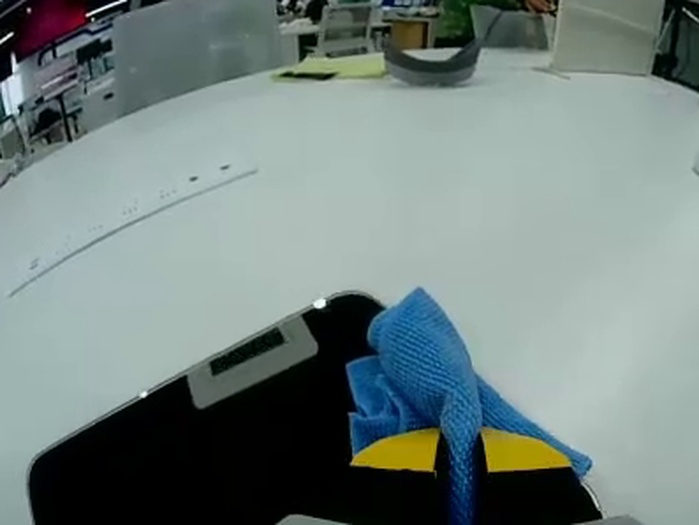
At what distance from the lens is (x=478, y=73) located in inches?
25.80

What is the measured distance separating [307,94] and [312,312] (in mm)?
487

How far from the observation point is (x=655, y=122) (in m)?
0.439

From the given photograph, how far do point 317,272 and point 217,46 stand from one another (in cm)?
86.4

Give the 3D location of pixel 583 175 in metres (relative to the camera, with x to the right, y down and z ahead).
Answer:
(0.208, -0.082, 0.284)

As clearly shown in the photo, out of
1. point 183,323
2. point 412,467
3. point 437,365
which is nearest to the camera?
point 412,467

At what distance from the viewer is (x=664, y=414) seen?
110 millimetres

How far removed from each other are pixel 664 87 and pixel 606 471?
129.4 centimetres

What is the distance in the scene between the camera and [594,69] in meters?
0.775

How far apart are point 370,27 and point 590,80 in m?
2.544

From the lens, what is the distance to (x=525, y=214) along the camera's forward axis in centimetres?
24.2

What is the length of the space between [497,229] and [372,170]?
12.8 centimetres

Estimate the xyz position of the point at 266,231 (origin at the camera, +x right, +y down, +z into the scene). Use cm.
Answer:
(-5.8, -2.1, 25.6)

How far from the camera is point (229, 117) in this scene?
0.513m

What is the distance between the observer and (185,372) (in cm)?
16.3

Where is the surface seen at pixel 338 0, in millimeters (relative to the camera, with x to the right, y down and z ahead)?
(-291, -2598, 3113)

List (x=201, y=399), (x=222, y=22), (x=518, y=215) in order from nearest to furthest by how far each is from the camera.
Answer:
(x=201, y=399) → (x=518, y=215) → (x=222, y=22)

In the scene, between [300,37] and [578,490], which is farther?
[300,37]

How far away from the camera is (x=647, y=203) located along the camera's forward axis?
0.241 meters

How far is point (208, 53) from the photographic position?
79.1 cm

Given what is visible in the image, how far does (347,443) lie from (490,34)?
1.404 m

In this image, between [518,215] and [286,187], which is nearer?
[518,215]

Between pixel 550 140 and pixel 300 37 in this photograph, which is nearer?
pixel 550 140
